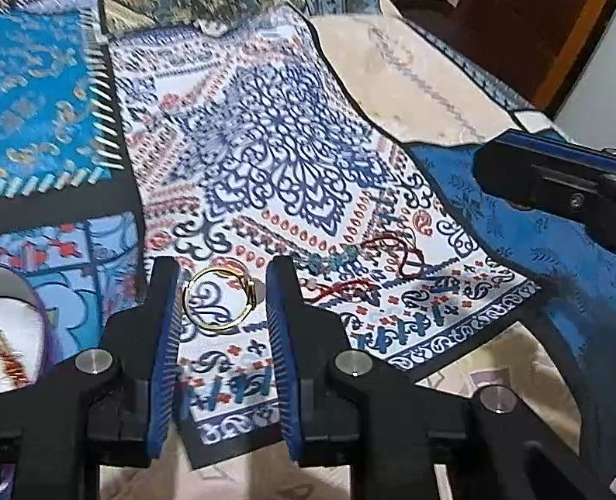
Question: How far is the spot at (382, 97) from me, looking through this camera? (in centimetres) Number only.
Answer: 35.0

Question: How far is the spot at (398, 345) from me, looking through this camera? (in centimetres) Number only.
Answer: 19.3

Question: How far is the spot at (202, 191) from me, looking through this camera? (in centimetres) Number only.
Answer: 22.5

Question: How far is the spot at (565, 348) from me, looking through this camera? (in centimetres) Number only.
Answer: 19.0

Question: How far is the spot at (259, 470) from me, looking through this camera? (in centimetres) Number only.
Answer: 14.6

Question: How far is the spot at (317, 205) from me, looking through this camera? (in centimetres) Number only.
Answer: 23.7

